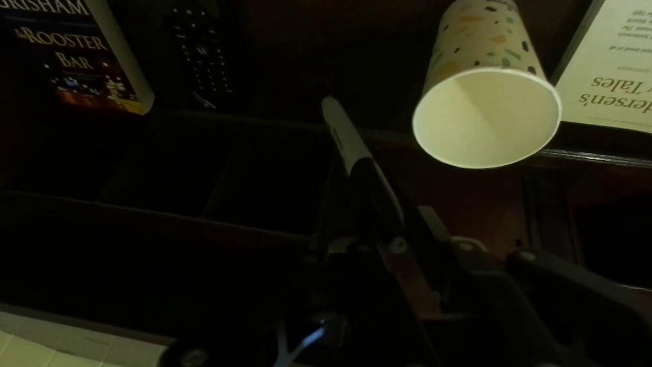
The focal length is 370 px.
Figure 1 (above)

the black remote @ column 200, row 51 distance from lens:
339 mm
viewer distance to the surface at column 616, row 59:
276 mm
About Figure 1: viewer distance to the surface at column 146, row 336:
305 mm
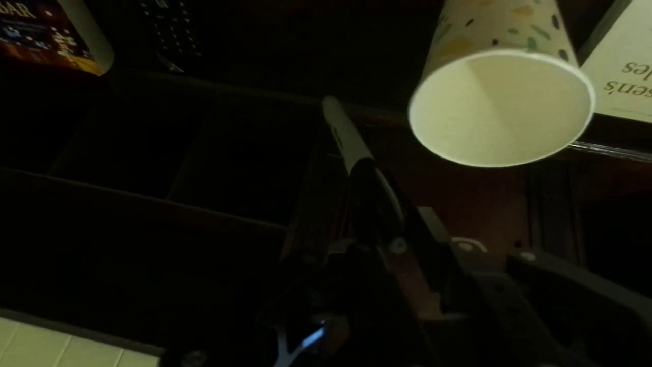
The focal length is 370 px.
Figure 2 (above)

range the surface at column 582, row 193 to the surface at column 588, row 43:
203 mm
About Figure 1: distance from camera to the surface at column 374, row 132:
423 mm
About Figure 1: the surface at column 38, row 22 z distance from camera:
346 mm
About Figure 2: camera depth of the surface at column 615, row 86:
263 mm
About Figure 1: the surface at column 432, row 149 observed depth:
267 mm
